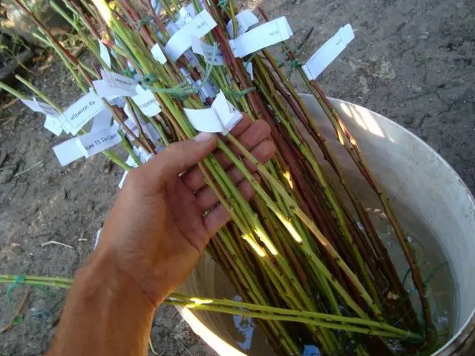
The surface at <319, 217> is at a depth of 74.6 centimetres.
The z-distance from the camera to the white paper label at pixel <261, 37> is 68.4 centimetres.
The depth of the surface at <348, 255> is 77.0 centimetres.
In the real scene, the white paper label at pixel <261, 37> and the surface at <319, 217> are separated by 18.0 centimetres, point to point.
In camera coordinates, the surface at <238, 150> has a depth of 68.7 centimetres.
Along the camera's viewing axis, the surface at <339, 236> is 76.8 centimetres out.
